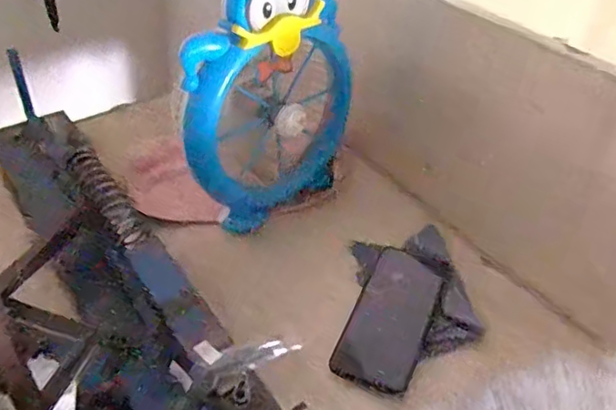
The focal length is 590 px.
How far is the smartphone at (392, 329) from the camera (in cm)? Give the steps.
Edge pixels: (418, 260), (362, 385)
Real span across the view ≈ 14.1 cm
Span in pixels = √((418 - 362)² + (385 - 260)²) = 137 px
Depth = focal length × real span / span in pixels = 590 × 14.1 / 137 = 60.7 cm
